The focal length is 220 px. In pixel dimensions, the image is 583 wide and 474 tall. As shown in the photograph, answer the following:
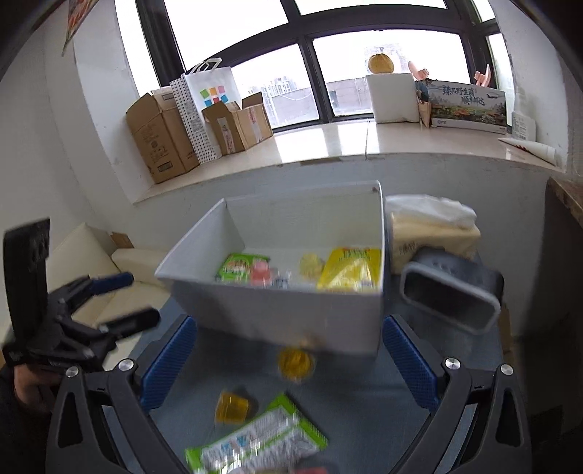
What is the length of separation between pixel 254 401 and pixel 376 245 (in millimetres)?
297

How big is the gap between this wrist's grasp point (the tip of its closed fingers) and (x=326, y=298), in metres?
0.058

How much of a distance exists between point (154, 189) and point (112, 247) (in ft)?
2.207

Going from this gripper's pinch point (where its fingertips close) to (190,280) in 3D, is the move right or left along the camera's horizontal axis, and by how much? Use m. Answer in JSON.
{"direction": "left", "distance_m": 0.111}

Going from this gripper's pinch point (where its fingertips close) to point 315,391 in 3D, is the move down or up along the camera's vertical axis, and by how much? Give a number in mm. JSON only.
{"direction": "down", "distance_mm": 118}

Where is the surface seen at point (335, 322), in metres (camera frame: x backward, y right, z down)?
(-0.198, 0.044, 0.066)

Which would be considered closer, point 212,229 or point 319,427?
point 319,427

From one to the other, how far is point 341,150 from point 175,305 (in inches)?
18.42

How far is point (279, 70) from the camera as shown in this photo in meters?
0.748

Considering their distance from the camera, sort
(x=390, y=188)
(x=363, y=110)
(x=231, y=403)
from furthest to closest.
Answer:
(x=363, y=110) → (x=390, y=188) → (x=231, y=403)

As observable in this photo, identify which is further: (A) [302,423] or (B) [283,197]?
(B) [283,197]

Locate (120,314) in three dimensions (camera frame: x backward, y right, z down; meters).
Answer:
(-0.831, -0.810, 0.300)

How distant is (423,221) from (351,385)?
213mm

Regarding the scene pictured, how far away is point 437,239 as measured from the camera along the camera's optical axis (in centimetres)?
24.1

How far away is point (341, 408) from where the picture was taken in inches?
7.44

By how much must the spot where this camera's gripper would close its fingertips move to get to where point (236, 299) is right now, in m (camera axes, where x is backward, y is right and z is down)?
(-0.097, -0.055, 0.013)

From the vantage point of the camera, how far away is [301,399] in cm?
20.9

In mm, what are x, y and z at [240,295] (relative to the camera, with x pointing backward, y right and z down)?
(-217, -47, 43)

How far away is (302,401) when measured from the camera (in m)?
0.207

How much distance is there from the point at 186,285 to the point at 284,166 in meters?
0.331

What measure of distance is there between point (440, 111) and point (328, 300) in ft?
2.227

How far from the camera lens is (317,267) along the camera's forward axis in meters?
0.340

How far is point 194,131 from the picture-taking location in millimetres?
734

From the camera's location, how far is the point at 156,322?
0.146 meters

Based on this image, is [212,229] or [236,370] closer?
[236,370]

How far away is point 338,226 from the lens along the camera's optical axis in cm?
36.0

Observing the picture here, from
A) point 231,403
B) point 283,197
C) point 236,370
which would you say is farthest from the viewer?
point 283,197
